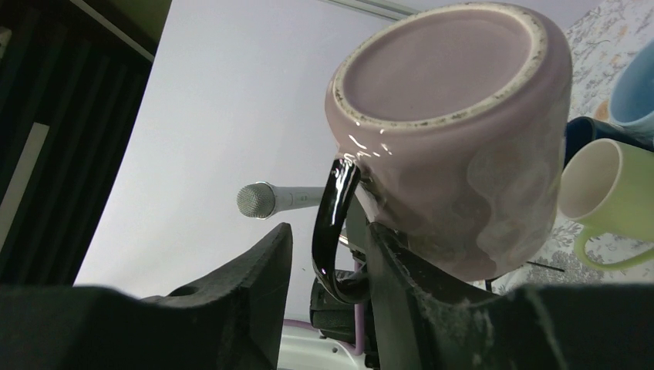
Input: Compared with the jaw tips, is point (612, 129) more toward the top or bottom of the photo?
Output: Top
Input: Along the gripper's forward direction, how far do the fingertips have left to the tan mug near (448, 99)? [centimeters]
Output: 1.1 centimeters
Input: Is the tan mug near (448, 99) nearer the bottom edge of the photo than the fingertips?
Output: No
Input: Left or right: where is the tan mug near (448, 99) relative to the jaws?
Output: Right
